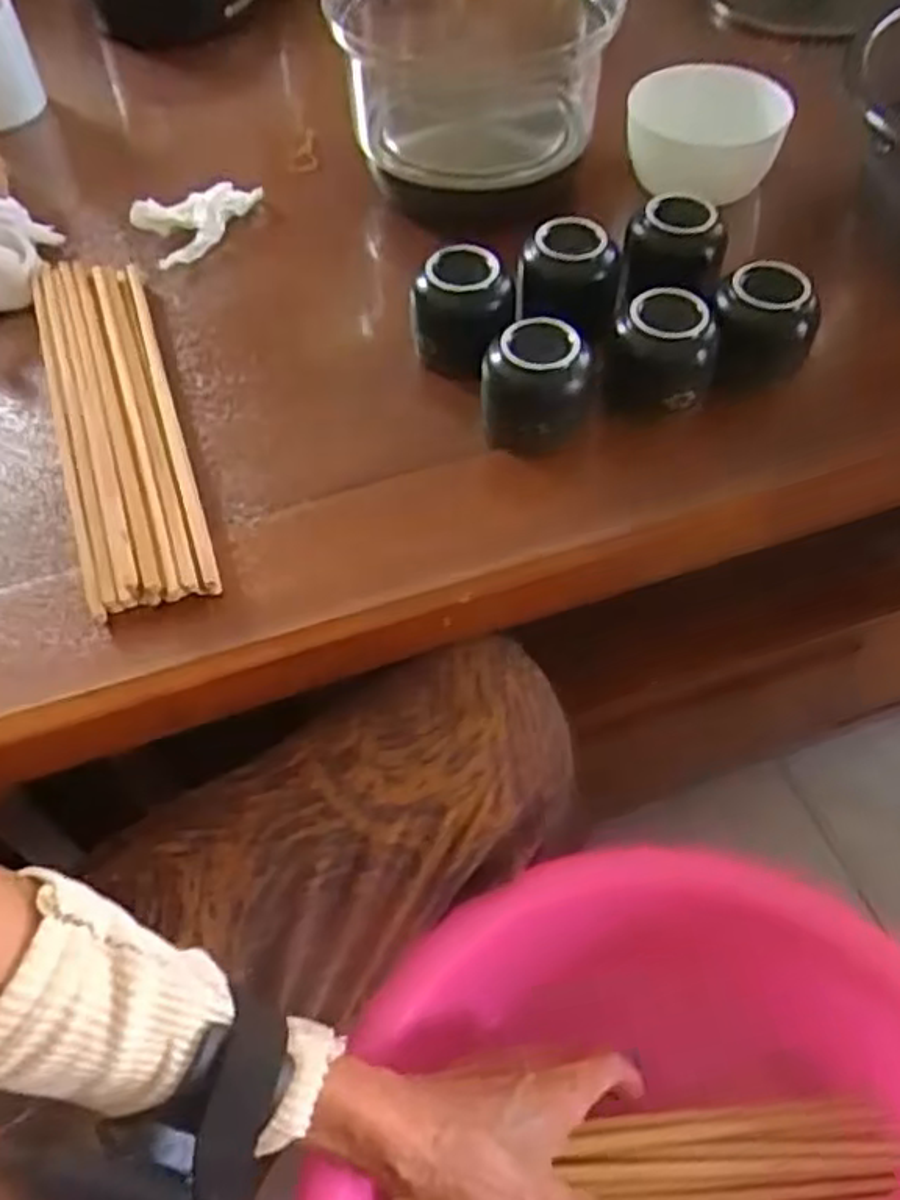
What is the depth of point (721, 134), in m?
0.54
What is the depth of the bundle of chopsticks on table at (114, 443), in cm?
45.2
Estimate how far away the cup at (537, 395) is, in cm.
43.0
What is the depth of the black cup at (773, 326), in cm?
45.1
